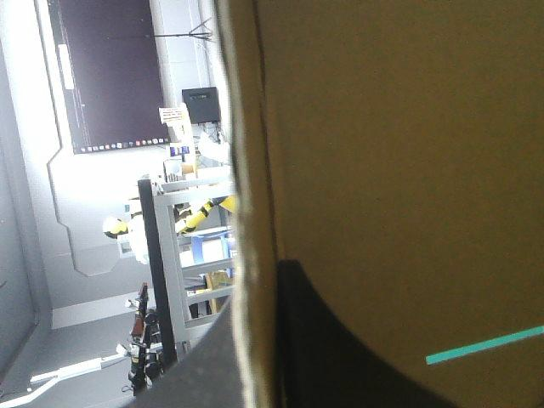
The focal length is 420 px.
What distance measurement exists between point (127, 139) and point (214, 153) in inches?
125.56

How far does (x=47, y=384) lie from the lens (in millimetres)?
2093

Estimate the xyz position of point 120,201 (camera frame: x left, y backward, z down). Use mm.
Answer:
(1921, -5452, 235)

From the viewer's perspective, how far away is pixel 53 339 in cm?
503.7

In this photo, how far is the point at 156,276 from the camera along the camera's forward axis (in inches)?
65.82

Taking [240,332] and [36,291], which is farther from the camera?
[36,291]

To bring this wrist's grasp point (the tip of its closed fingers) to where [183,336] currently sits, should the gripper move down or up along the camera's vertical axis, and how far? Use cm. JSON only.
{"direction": "down", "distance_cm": 61.0}

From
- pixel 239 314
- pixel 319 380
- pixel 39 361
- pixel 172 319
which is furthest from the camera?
pixel 39 361

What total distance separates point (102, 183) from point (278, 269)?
5.649 meters

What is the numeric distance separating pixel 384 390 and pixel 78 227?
590.0 centimetres

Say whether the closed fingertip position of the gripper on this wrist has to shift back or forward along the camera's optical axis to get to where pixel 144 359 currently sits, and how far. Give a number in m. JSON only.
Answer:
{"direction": "forward", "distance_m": 1.730}

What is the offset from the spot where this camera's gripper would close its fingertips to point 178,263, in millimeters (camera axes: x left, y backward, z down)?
(378, -1623, 305)

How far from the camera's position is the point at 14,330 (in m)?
4.595

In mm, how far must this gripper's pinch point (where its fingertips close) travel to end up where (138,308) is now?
2408

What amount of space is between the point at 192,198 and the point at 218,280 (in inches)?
84.67

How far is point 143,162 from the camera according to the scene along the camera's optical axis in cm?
540.2

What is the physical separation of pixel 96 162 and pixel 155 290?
4031 mm

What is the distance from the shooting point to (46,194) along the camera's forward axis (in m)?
5.227

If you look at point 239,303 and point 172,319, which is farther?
point 172,319

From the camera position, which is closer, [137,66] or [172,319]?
[172,319]

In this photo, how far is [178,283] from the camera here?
5.703 ft

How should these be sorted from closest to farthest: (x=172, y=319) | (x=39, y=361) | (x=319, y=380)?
(x=319, y=380), (x=172, y=319), (x=39, y=361)

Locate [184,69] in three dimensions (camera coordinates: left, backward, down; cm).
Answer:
(104.8, -525.5, -141.8)

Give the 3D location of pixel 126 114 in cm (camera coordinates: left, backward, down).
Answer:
(176.0, -521.0, -84.7)

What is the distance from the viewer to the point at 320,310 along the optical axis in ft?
0.290

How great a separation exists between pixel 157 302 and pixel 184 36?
4.184 m

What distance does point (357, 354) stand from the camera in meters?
0.072
